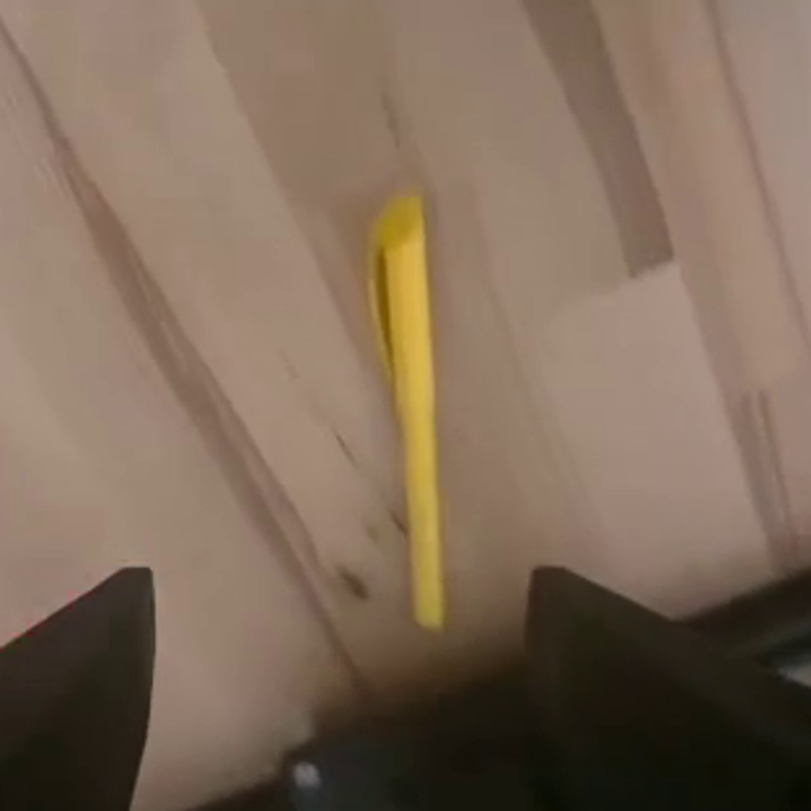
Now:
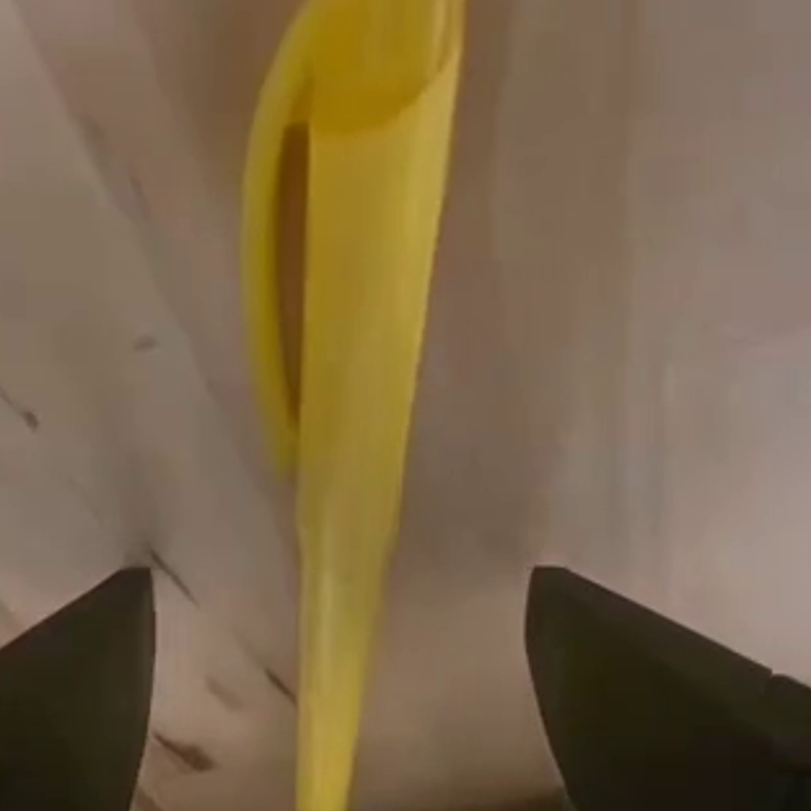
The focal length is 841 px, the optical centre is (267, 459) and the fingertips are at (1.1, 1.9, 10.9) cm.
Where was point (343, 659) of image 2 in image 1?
[425, 508]
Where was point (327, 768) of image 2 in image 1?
[428, 591]
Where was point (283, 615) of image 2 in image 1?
[400, 476]
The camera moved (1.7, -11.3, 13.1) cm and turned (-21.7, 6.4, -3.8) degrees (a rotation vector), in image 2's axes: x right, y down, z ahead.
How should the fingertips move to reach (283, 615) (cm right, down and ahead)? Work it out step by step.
In image 1: (400, 476)
Lens distortion: small
Corrected for the turn = (400, 476) rotated by (21.7, -6.4, 3.8) degrees = (319, 152)
Shift in y = 152 - 615 = -463 px
Pixels from centre = 152 - 459 = -307 px
Depth = (focal length × move down - pixels from centre × move ahead) / shift = (841 × (-11.3) - (-307) × 13.1) / (-463) = (-9503.3 - (-4021.7)) / (-463) = -5481.6 / (-463) = 11.8 cm
Right of the camera = (x - centre x) × depth / focal length = (283 - 267) × 11.8 / 841 = 0.2 cm
Down from the camera = (y - centre y) × depth / focal length = (615 - 459) × 11.8 / 841 = 2.2 cm
From the fingertips = (right, down, depth) - fingertips = (0.2, 2.2, 11.8) - (1.1, 1.9, 10.9) = (-0.9, 0.3, 0.9) cm
Between the fingers? maybe
